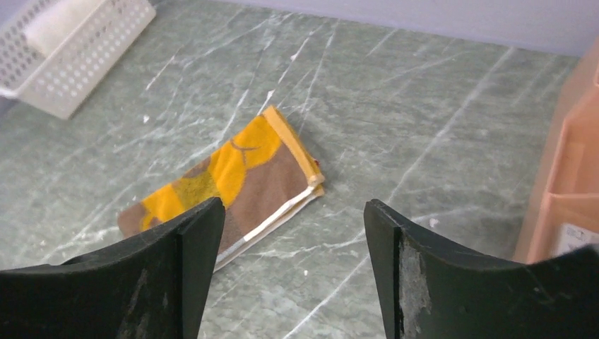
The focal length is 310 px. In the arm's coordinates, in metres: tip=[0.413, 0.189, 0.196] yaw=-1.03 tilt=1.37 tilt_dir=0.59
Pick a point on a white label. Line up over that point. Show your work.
White label: pixel (575, 236)
Going straight down, the gripper lands at: (338, 272)
Offset right in the picture ≈ 0.195 m
Offset up in the picture ≈ 0.014 m
Picture right, in the arm's axes = (cos(yaw), sin(yaw)) = (cos(-1.03), sin(-1.03)) = (0.515, -0.857)
Picture up, in the arm's axes = (-sin(yaw), cos(yaw)) = (0.857, 0.515)
Move = offset right × picture right + offset up × picture up = 0.195 × (0.515, -0.857) + 0.014 × (0.857, 0.515) = (0.112, -0.160) m
Target = tip + move = (0.413, 0.189) + (0.112, -0.160) = (0.525, 0.029) m
Distance to move = √(0.112² + (-0.160)²) = 0.195 m
Lined up already (within 0.02 m)? 0.195 ≥ 0.02, so no
